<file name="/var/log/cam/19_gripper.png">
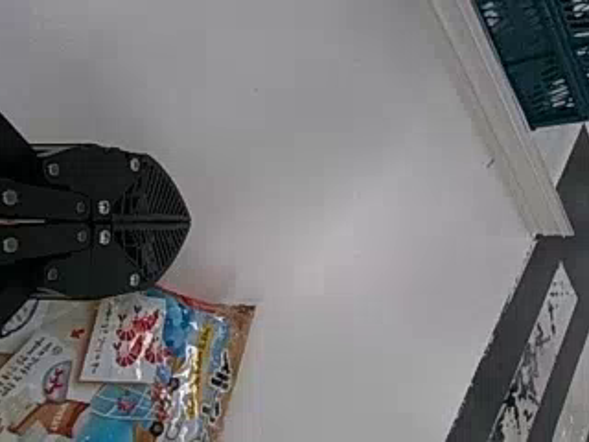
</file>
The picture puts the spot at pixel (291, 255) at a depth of 280 mm.
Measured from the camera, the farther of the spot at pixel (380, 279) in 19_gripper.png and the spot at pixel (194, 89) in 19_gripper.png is the spot at pixel (380, 279) in 19_gripper.png.
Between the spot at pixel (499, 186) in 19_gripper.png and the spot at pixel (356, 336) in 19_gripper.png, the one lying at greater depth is the spot at pixel (499, 186) in 19_gripper.png.
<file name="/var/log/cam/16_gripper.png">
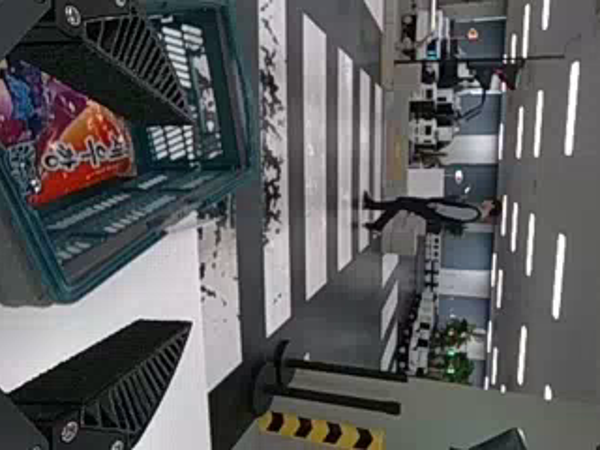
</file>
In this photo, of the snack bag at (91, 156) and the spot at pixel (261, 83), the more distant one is the spot at pixel (261, 83).
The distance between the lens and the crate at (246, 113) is 483 mm.
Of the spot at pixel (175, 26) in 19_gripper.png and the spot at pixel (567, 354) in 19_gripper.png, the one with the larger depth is the spot at pixel (567, 354) in 19_gripper.png.
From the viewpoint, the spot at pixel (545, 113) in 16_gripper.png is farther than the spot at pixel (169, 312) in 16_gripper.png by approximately 6427 mm.
